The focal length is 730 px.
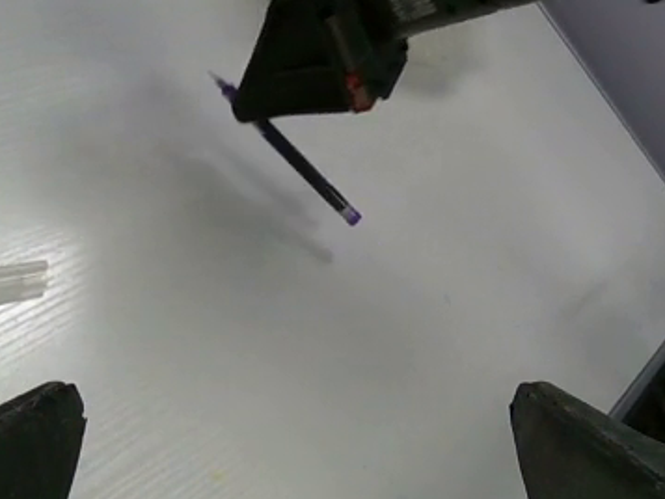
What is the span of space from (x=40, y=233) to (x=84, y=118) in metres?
0.080

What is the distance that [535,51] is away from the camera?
0.726 m

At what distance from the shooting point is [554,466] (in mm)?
124

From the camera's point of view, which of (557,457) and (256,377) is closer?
(557,457)

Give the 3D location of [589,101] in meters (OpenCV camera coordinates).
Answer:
(0.257, -0.147, 0.745)

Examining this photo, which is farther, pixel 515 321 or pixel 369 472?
pixel 515 321

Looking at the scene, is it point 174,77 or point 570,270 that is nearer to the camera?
point 174,77

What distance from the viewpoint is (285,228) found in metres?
0.454

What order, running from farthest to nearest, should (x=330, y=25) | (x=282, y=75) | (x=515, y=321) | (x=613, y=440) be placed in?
(x=515, y=321) → (x=282, y=75) → (x=330, y=25) → (x=613, y=440)

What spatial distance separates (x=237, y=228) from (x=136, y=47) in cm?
12.9

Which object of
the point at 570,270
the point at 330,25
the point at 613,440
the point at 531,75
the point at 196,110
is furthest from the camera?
the point at 531,75

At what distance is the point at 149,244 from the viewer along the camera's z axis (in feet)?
1.298

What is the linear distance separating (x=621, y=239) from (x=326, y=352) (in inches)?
14.18

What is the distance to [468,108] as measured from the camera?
62.0 cm

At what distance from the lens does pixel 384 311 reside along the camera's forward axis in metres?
0.466

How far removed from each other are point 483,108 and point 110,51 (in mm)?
322

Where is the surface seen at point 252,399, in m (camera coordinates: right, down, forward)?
(-0.043, 0.081, 0.386)

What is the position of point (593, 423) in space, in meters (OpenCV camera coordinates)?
(0.041, 0.027, 0.112)

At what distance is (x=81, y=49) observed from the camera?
0.431m

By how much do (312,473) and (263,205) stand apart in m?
0.165

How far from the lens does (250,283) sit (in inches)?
16.54

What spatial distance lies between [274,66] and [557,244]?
320mm

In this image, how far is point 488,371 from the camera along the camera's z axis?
49.3cm
